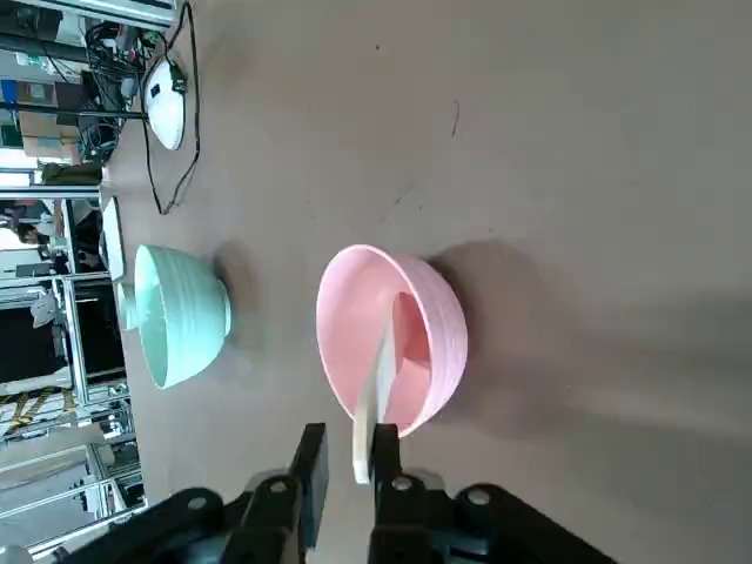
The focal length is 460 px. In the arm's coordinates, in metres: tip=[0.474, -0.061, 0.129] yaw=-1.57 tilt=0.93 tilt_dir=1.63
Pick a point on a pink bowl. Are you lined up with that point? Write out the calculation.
Pink bowl: pixel (364, 279)
Spot straight below the gripper: (356, 441)
Gap right in the picture ≈ -0.134 m
Gap up in the picture ≈ 0.032 m
Picture right, in the arm's axes = (cos(yaw), sin(yaw)) = (cos(-1.57), sin(-1.57)) = (0.001, -1.000)
Picture up, in the arm's axes = (-sin(yaw), cos(yaw)) = (1.000, 0.001)
Move = gap right × picture right + gap up × picture up = -0.134 × (0.001, -1.000) + 0.032 × (1.000, 0.001) = (0.032, 0.134) m
Goal = tip + move = (0.474, -0.061) + (0.032, 0.134) = (0.506, 0.073) m
Length of the move = √(0.032² + 0.134²) = 0.138 m
Lined up (within 0.02 m)? 0.138 ≥ 0.02, so no
